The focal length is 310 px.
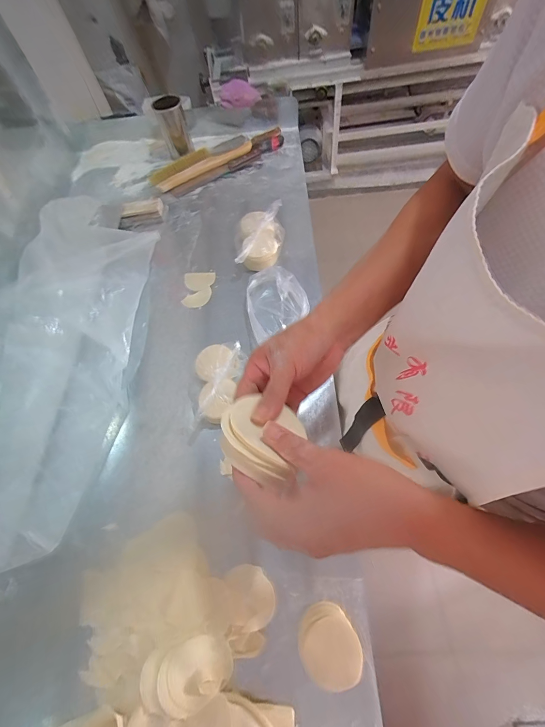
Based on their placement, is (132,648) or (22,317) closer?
(132,648)

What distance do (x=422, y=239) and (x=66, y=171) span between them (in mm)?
1282

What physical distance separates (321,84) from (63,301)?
6.485 ft

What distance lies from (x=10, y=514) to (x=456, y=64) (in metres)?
2.73

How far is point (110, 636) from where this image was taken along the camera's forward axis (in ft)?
1.71

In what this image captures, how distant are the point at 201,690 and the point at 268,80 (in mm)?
2386

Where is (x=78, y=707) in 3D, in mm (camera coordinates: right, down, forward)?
(-312, 554, 493)

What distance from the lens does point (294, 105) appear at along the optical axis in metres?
1.16

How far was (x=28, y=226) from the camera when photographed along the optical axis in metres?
0.82

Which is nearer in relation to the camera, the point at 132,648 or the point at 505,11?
the point at 132,648

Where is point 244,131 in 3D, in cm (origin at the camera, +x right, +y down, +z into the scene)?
(-10.8, -88.2, 116.4)

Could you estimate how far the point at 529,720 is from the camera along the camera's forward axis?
101.1 cm

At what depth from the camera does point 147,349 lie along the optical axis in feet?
2.48

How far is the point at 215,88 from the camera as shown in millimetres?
1730

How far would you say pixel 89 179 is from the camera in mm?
1084

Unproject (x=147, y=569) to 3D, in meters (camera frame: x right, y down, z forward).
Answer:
(-0.231, 0.380, 0.564)

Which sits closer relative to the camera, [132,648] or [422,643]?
[132,648]

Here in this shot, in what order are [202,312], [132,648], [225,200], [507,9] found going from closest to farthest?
[132,648] < [202,312] < [225,200] < [507,9]

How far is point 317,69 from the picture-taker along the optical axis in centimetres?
170.9

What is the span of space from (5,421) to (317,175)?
8.132ft

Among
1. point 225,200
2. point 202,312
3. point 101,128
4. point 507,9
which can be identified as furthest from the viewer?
point 507,9

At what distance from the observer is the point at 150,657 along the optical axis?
493 millimetres

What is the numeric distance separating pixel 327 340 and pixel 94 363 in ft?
2.05
